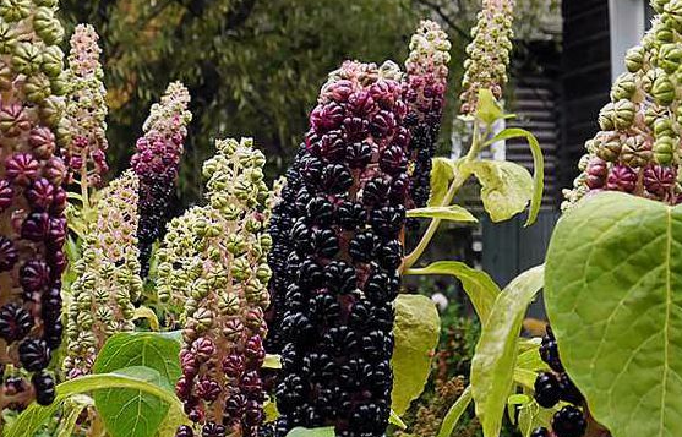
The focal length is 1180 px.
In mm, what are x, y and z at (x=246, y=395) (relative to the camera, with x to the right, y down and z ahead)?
(-67, 125, 844)

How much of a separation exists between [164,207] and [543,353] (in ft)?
5.55

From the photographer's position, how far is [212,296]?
843 mm

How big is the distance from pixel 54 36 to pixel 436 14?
10.6 meters

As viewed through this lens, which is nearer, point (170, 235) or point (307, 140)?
point (307, 140)

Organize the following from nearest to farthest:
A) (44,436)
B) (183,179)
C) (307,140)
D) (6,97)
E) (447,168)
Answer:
1. (6,97)
2. (307,140)
3. (447,168)
4. (44,436)
5. (183,179)

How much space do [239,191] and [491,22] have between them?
0.83 metres

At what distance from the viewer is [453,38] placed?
11.2 meters

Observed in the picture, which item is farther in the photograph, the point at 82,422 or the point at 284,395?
the point at 82,422

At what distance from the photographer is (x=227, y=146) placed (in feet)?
2.91

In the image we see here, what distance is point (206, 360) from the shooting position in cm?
85

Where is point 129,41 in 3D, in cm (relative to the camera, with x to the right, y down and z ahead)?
(-169, -142, 944)

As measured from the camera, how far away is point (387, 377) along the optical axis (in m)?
0.77

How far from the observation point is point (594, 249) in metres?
0.63

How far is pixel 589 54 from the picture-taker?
9.94 metres

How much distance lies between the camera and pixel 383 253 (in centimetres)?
79

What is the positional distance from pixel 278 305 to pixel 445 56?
910 mm

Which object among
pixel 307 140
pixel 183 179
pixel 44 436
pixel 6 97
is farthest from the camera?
pixel 183 179

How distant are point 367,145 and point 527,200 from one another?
1.96 feet

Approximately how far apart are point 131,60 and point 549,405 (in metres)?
9.10

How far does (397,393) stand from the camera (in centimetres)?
112

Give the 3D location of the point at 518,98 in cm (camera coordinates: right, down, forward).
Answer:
(197, -133, 1296)

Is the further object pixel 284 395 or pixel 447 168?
pixel 447 168
